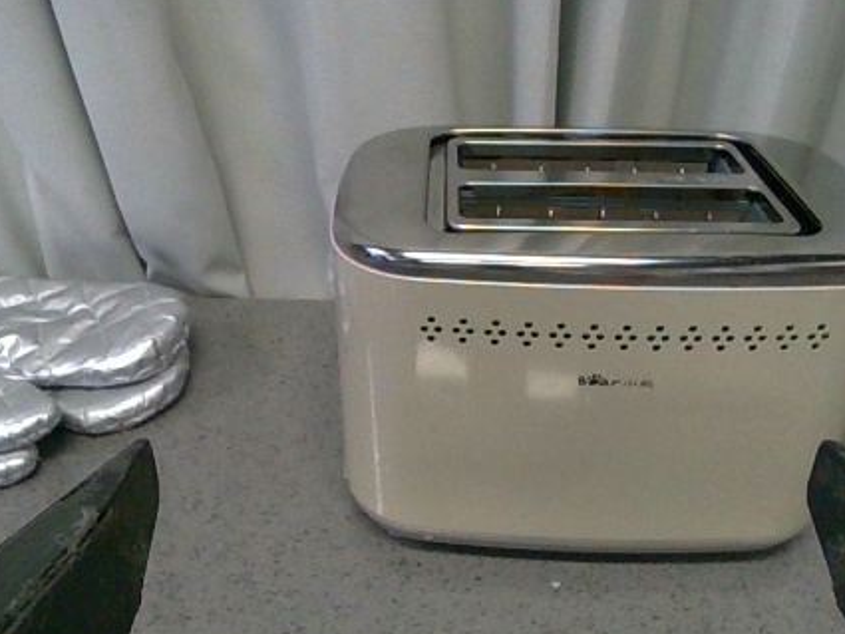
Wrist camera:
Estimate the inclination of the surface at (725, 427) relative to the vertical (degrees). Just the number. 0
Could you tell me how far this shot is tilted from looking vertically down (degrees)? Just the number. 56
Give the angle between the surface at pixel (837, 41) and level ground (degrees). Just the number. 90
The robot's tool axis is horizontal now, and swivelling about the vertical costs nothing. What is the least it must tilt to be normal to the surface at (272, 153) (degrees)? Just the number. 2
